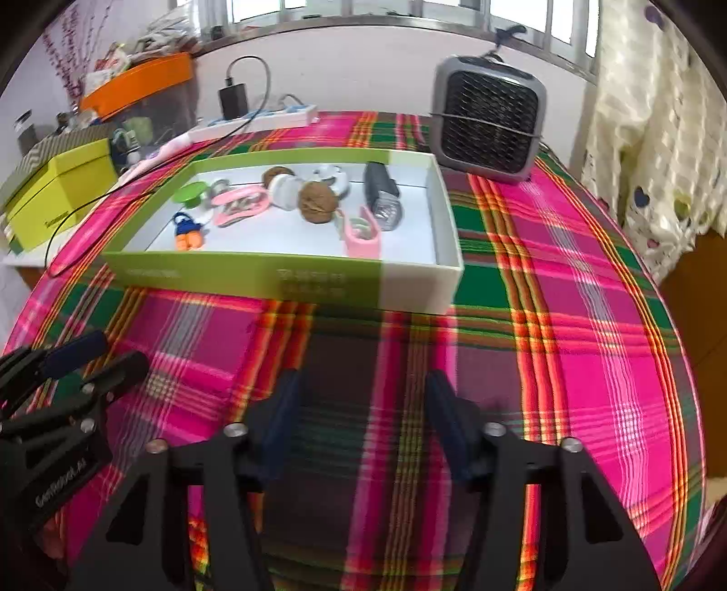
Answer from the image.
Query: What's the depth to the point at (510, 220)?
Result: roughly 8.2 in
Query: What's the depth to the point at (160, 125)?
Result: roughly 15.2 in
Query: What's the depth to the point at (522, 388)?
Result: roughly 4.7 in
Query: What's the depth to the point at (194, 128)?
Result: roughly 15.2 in
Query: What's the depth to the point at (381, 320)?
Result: roughly 5.7 in
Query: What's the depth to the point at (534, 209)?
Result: roughly 8.9 in
